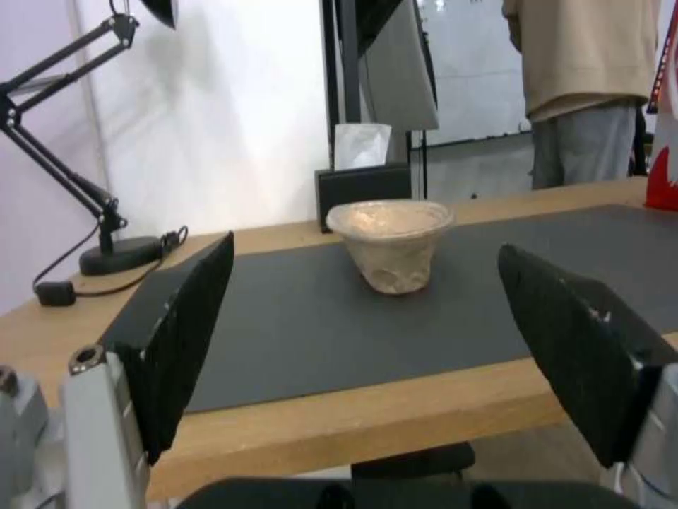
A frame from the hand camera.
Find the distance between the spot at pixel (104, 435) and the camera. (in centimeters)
6.3 cm.
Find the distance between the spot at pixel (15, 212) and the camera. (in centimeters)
78.2 cm.
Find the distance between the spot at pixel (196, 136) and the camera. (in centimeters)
82.9 cm.
